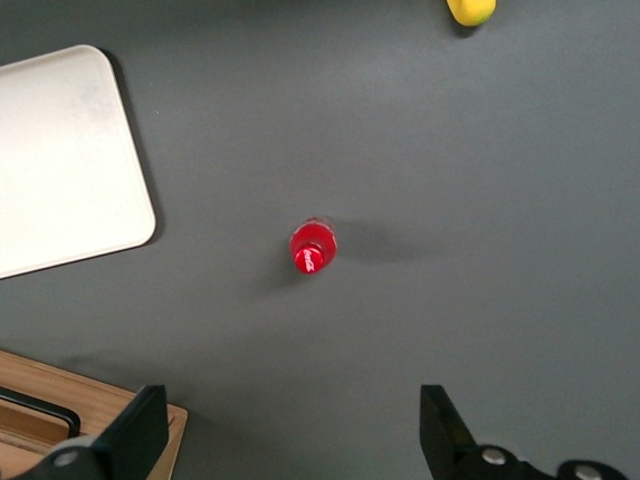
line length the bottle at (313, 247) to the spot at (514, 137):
33.2 cm
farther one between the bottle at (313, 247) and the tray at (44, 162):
The tray
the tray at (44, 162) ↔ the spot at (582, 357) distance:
80.7 cm
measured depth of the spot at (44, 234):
60.0 cm
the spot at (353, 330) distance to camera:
61.4 cm
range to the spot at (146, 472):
12.2 cm
